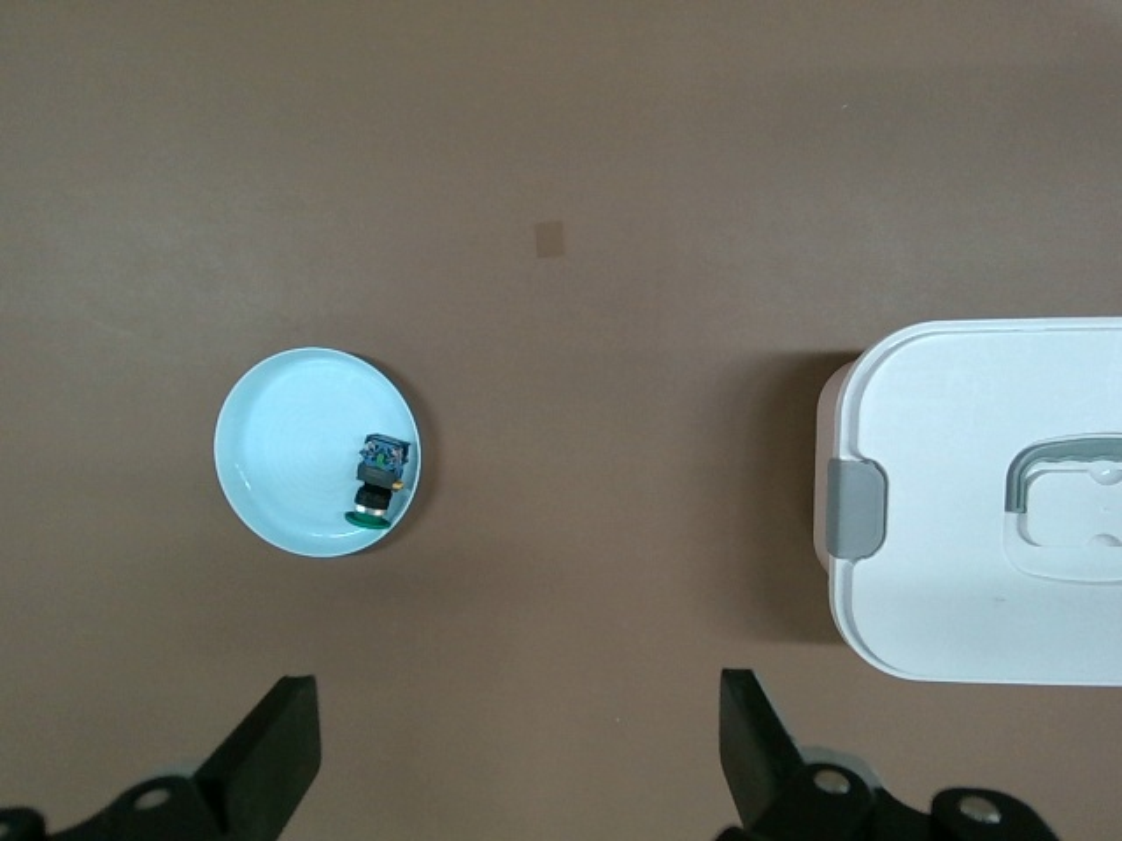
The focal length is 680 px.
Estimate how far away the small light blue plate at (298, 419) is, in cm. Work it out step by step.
Physical span ≈ 18.3 cm
Edge pixels: (317, 349), (317, 556)
Span in pixels = 556 - 349 = 207 px
Distance from the camera = focal length × physical span / span in pixels = 680 × 18.3 / 207 = 60.1 cm
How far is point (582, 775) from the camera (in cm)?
62.7
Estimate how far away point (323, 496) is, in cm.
61.0
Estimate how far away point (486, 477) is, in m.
0.60
